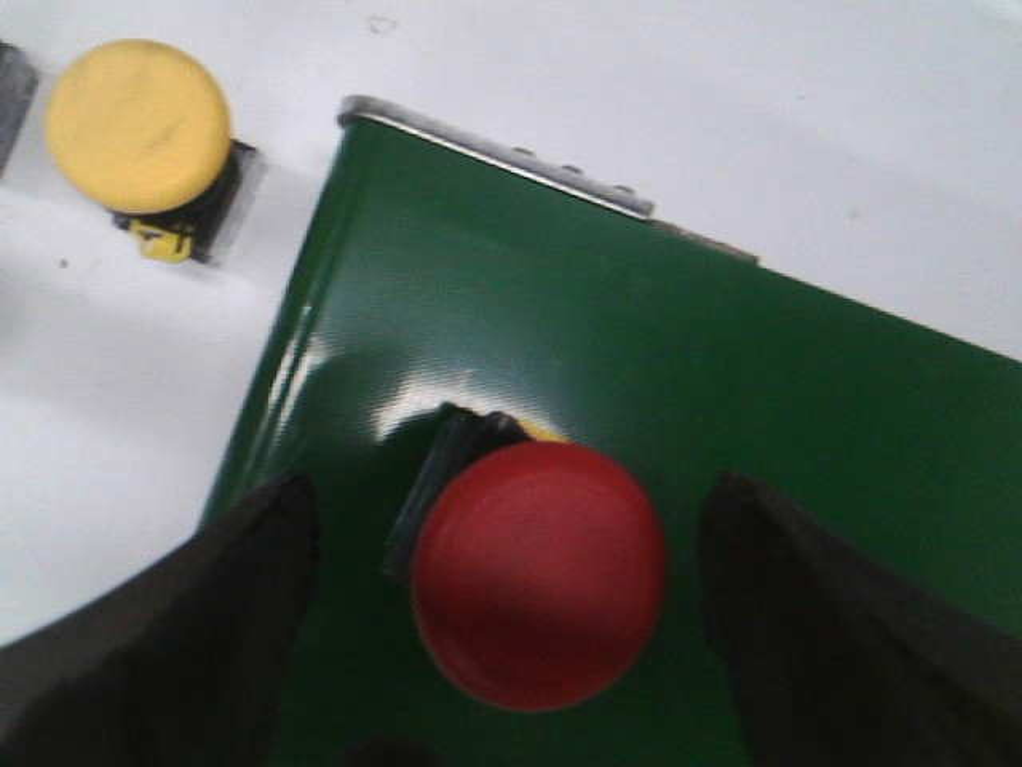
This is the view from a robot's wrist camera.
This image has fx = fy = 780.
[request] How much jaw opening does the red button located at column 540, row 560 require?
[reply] About 37 mm.
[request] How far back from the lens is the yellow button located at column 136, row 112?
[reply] About 172 mm.
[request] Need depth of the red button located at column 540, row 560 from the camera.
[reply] About 112 mm.
